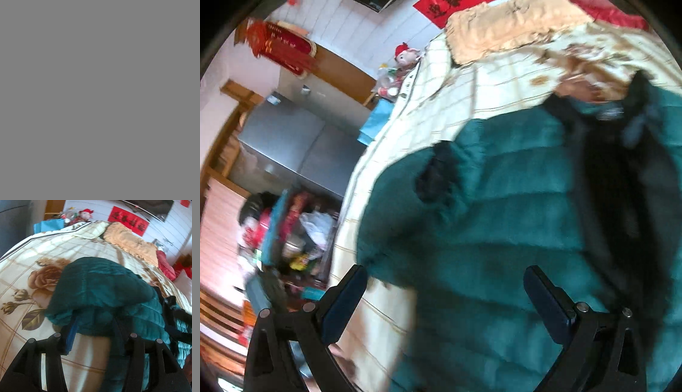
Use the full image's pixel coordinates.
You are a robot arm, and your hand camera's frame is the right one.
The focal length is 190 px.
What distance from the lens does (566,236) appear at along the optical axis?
11.7 cm

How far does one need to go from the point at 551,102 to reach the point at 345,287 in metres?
0.256

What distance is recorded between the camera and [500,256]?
149 mm

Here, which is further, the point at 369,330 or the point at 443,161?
the point at 369,330

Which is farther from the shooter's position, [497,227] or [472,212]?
[472,212]

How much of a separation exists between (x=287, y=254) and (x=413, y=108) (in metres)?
1.446

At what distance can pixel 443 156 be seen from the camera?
0.217 metres

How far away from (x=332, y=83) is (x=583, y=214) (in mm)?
1798

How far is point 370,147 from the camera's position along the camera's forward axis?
0.642 metres

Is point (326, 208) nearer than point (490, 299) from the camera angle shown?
No

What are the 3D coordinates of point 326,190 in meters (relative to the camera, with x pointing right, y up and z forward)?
(-0.933, 0.184, 1.268)

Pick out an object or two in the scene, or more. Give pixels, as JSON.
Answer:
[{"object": "black collar", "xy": [616, 114]}]

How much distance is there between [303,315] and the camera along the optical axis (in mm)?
53

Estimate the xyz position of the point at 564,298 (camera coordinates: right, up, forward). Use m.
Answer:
(0.057, -0.040, 0.066)

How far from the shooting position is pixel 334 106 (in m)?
1.341

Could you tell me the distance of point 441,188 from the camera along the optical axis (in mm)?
207

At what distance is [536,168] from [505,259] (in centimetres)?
8.8

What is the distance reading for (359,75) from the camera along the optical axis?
1.019 metres
